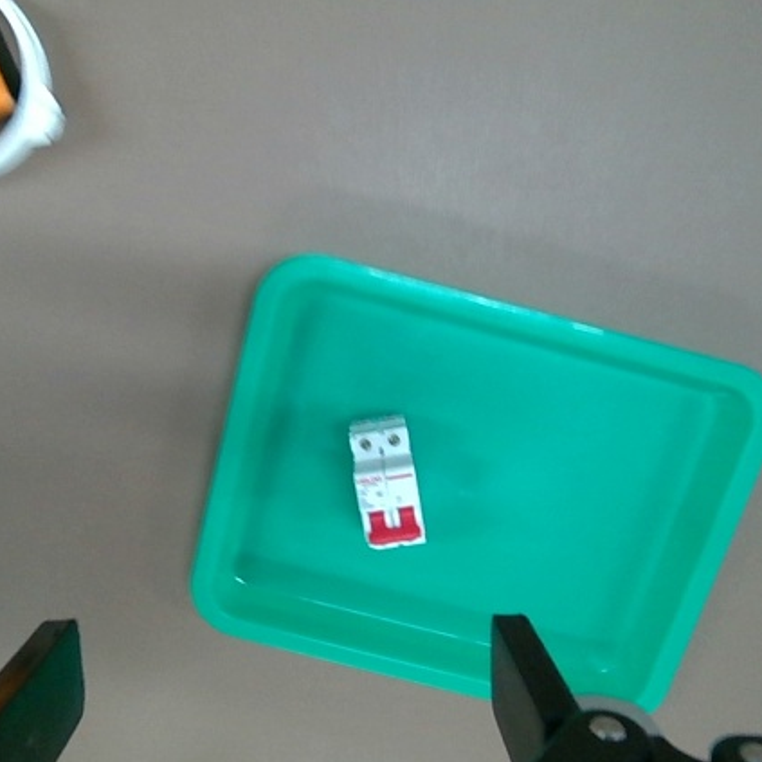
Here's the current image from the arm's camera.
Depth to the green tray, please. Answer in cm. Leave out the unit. 46.4
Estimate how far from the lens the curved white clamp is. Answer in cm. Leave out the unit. 42.0
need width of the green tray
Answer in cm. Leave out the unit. 33.0
